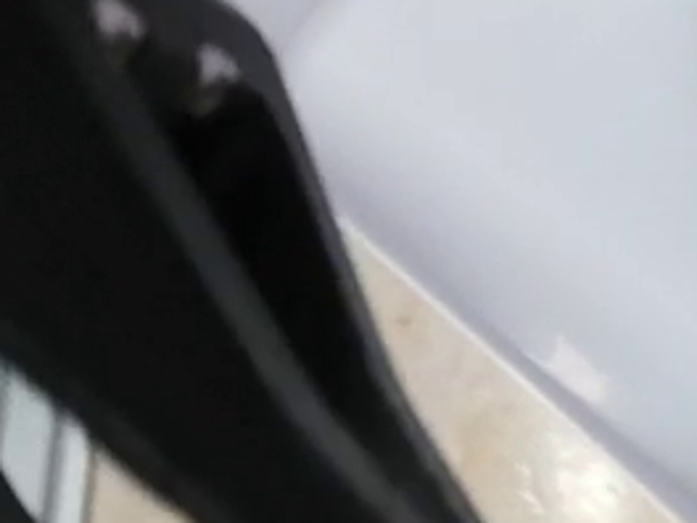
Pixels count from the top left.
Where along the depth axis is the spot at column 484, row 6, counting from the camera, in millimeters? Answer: 372 mm
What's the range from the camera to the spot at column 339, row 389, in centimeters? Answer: 11.8 cm
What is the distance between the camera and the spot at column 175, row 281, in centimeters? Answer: 8.6 cm
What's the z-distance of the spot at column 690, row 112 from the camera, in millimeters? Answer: 318 mm
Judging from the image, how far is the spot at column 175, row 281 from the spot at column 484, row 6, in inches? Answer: 11.8 in
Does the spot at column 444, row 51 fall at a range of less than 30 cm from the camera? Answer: No
